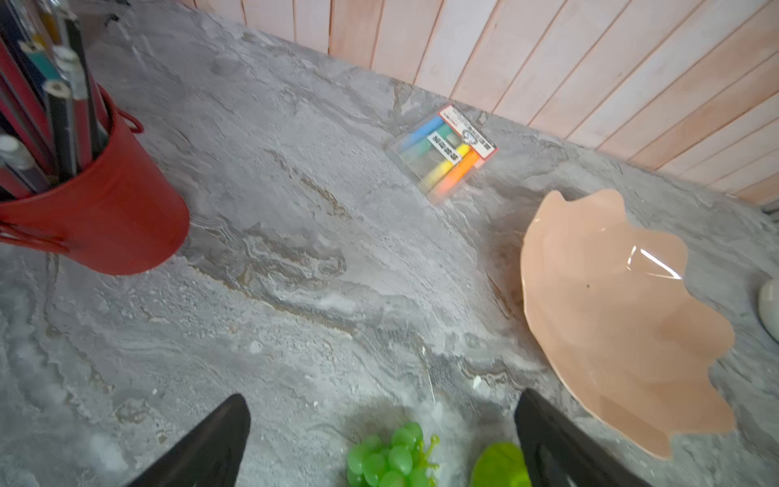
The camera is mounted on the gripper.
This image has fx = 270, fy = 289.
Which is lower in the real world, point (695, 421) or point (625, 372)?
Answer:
point (625, 372)
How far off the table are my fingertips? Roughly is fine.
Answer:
17 centimeters
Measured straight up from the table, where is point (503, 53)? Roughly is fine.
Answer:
6 centimeters
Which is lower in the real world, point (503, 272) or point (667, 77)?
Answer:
point (503, 272)
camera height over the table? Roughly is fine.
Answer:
27 centimeters
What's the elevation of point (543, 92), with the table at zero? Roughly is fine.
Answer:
3 centimeters
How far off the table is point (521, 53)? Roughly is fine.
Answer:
7 centimeters
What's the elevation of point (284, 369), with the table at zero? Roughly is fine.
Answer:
0 centimeters
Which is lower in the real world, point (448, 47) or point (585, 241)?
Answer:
point (585, 241)
